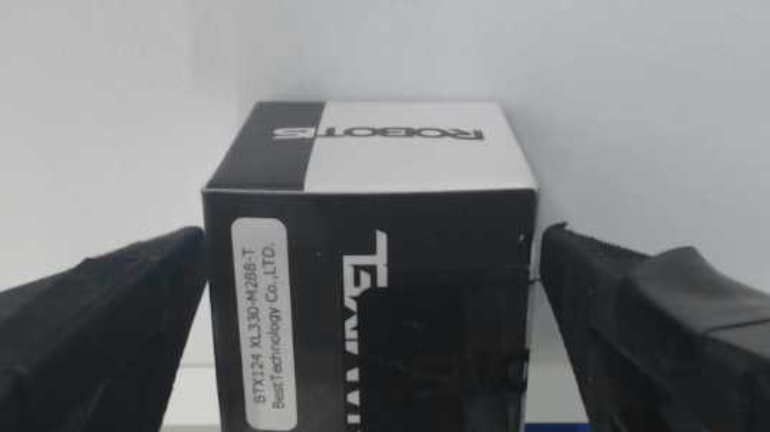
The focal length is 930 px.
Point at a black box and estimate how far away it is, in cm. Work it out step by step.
Pixel: (374, 346)
Edge pixels: (212, 309), (528, 307)
Span in the image = sqrt((528 - 212)^2 + (309 - 307)^2) = 316 px
Real span ≈ 4.7 cm
Depth = focal length * real span / span in the image = 930 * 4.7 / 316 = 13.8 cm
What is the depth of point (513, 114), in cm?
18.0
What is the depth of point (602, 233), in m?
0.19
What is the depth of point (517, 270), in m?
0.14
